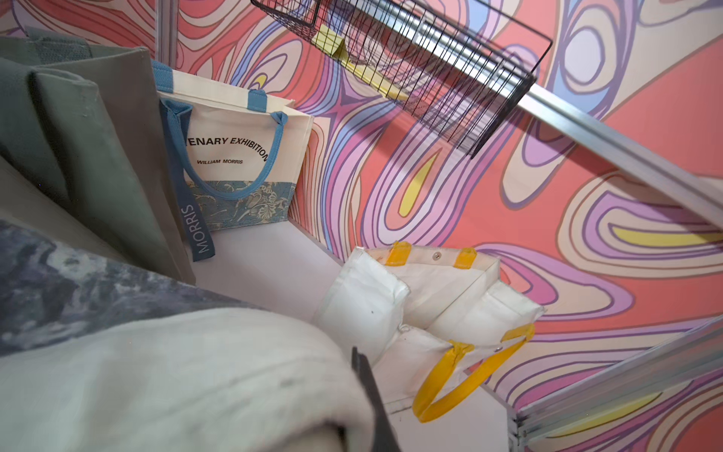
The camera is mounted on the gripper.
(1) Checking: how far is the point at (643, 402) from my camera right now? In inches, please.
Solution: Approximately 16.0 inches.
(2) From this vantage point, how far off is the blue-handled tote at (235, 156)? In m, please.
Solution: Approximately 0.467 meters.
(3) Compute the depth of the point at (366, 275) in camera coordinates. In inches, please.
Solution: Approximately 12.5 inches.
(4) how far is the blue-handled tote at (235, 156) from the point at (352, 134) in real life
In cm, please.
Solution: Approximately 24.4 centimeters.
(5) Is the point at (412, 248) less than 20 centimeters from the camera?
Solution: No.
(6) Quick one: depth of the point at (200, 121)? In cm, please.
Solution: Approximately 38.4 centimeters.
